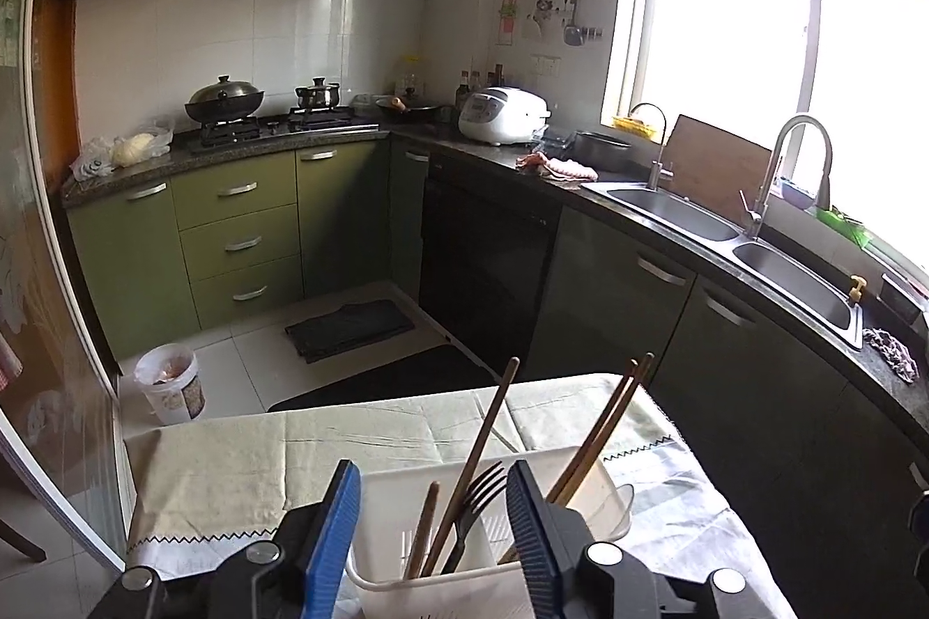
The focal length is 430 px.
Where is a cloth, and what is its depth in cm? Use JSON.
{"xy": [348, 328], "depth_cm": 178.3}
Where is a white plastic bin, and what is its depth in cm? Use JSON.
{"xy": [166, 372], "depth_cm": 132.7}
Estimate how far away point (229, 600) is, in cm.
6.5
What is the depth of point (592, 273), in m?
1.018
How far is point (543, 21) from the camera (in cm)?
130.1
